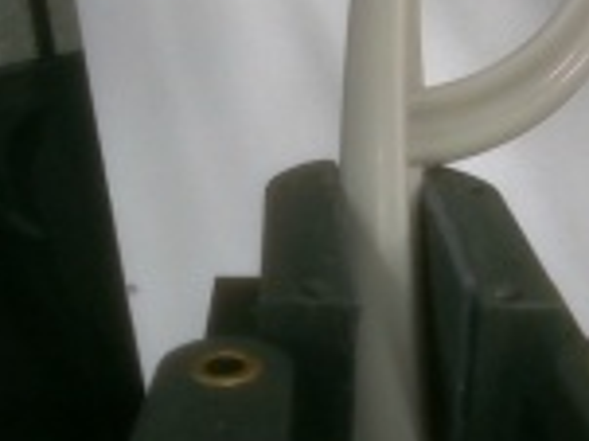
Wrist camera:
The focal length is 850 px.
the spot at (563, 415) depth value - 0.068 metres
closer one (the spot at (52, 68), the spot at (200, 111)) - The spot at (200, 111)
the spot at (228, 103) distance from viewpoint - 0.278 metres
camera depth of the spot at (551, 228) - 0.245 metres
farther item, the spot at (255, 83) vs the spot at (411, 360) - The spot at (255, 83)
